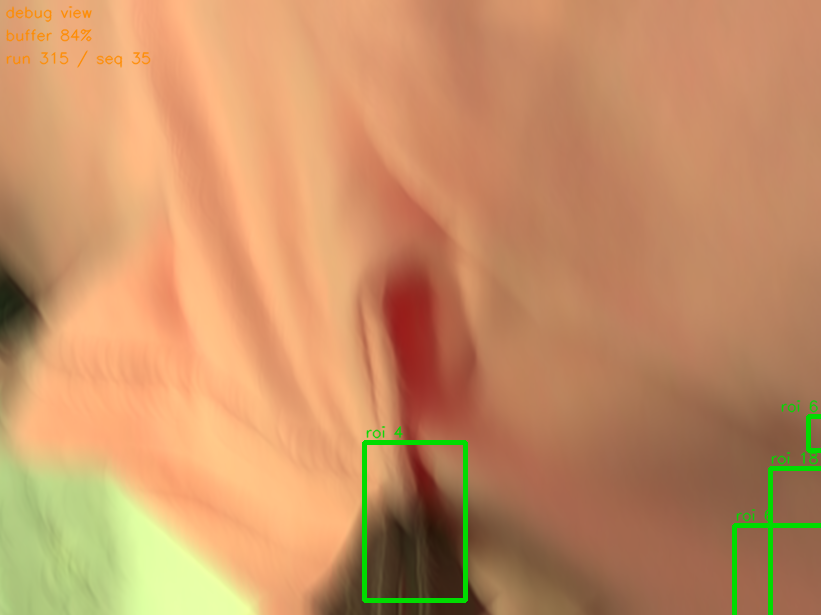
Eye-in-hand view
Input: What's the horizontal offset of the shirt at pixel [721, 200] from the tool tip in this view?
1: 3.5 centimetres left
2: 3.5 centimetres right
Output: 2
